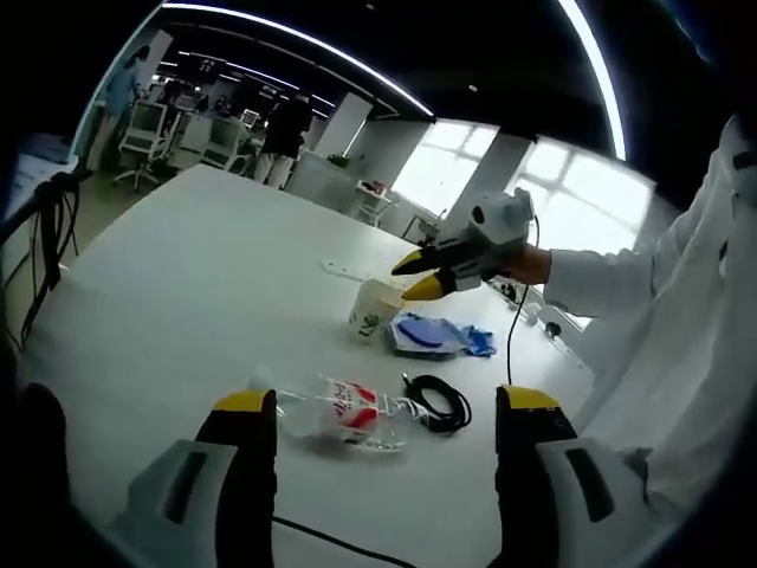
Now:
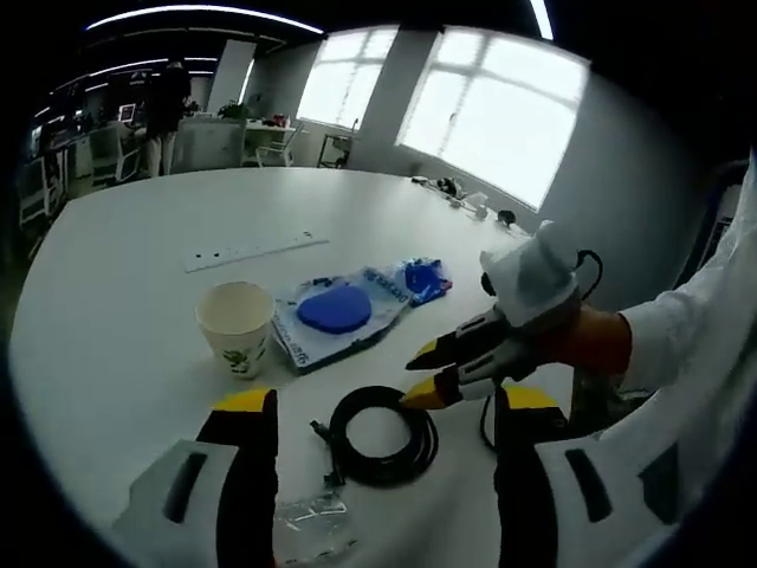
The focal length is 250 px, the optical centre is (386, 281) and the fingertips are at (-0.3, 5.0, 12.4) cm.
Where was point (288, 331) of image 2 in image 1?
[393, 329]
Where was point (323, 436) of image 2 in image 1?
[409, 383]
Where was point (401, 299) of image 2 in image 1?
[462, 343]
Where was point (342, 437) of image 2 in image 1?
[418, 392]
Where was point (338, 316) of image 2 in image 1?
[423, 335]
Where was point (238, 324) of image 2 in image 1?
[387, 298]
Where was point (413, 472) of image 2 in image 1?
[454, 427]
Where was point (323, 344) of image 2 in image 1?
[412, 346]
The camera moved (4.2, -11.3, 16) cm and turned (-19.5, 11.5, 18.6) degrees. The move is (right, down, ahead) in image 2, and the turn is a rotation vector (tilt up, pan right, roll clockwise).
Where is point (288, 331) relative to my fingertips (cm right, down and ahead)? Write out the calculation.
Same point in image 1: (393, 329)
Lens distortion: small
Without the rotation = (393, 329) rotated by (19.5, -11.5, -18.6) degrees = (344, 248)
Disparity in y = 248 - 331 = -83 px
Pixels from centre = 248 - 281 = -33 px
Depth = (focal length · move down - pixels from centre · move ahead) / disparity = (250 · (-11.3) - (-33) · 16) / (-83) = (-2825 - (-528)) / (-83) = -2297 / (-83) = 27.7 cm
Right of the camera ≈ -11.7 cm
Down from the camera ≈ 6.0 cm
Offset = (right, down, depth) - fingertips = (-11.7, 6.0, 27.7) - (-0.3, 5.0, 12.4) = (-11.4, 1.0, 15.3) cm
If I closed now, would that point be between the fingertips? no
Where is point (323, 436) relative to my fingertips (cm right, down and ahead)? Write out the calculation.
Same point in image 1: (409, 383)
Lens distortion: too large to triangulate
Depth ≈ 18.0 cm
Right of the camera ≈ -5.4 cm
Down from the camera ≈ 13.3 cm
Offset = (right, down, depth) - fingertips = (-5.4, 13.3, 18.0) - (-0.3, 5.0, 12.4) = (-5.1, 8.3, 5.6) cm
If I closed now, would that point be between the fingertips? no
